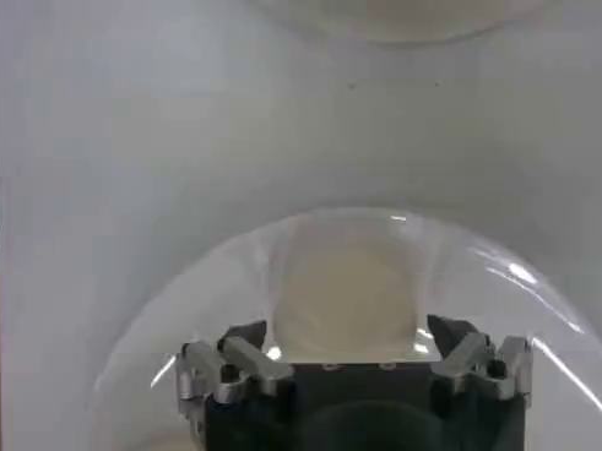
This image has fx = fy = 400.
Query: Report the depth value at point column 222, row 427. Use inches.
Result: 4.5 in
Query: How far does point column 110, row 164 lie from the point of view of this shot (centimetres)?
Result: 25.2 cm
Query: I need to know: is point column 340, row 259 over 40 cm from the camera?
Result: no
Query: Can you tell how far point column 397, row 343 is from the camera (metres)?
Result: 0.219 m
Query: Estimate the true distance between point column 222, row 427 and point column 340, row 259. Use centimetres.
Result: 11.9 cm
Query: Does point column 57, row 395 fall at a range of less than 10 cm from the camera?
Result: no
